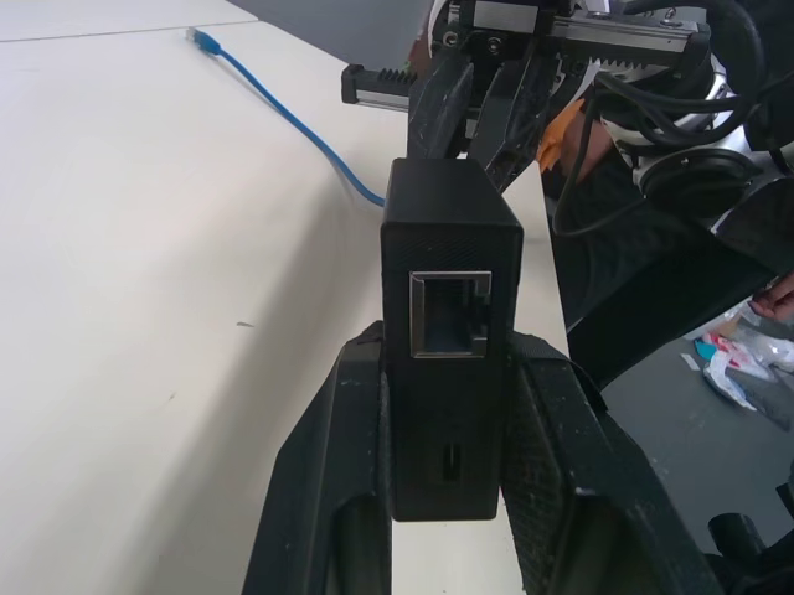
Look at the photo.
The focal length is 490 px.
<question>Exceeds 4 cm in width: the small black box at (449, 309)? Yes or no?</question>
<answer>no</answer>
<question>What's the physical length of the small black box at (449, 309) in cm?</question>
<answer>The span of the small black box at (449, 309) along its longest direction is 7.3 cm.</answer>
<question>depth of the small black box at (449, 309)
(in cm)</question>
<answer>The small black box at (449, 309) has a depth from the camera of 7.7 cm.</answer>
